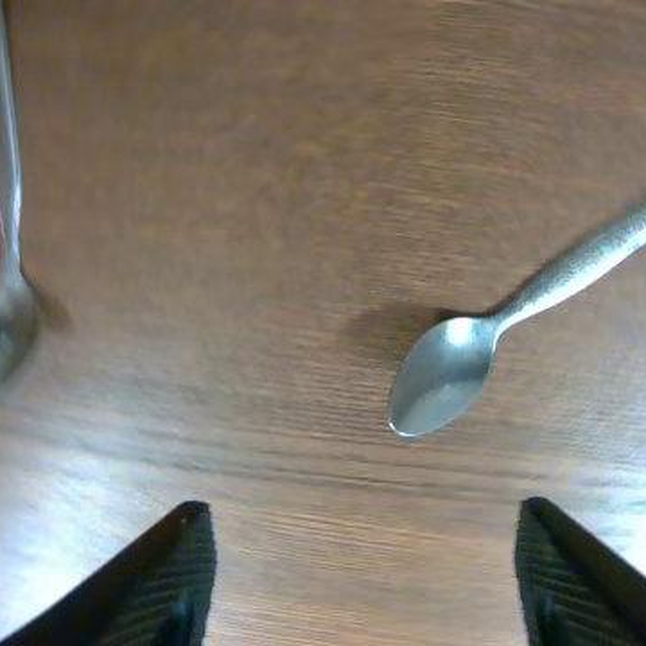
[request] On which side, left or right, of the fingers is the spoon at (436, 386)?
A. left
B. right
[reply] B
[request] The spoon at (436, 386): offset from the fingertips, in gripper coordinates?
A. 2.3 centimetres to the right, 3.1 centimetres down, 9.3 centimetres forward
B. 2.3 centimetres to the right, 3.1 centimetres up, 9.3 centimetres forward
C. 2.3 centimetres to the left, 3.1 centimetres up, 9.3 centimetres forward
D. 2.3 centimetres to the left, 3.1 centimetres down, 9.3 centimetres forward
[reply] A
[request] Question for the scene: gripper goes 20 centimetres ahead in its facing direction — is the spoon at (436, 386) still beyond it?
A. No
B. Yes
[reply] A
